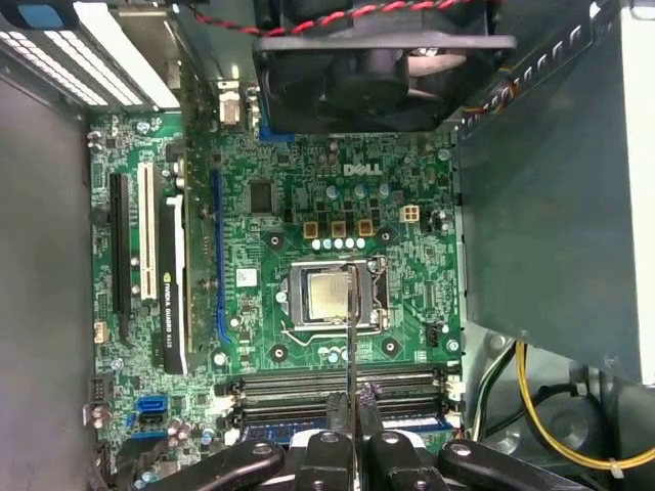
Depth-wise, of the green motherboard located at (275,225) and the surface at (579,322), the nearer is the surface at (579,322).
The surface at (362,146) and the green motherboard located at (275,225) sit about 3 inches from each other.
Measured point to point, the surface at (315,177) and the surface at (541,233) are 6 inches apart.
The surface at (362,146) is farther from the camera than the surface at (204,284) by 2 inches.
The surface at (541,233) lies at roughly 8 inches from the camera.
Between the surface at (129,116) and the surface at (140,28), the nearer to the camera turns out to be the surface at (140,28).
Relative to the camera, the surface at (315,177) sits at a depth of 11 inches.
The segment joining the surface at (204,284) and the surface at (140,28) has a length of 5 inches.
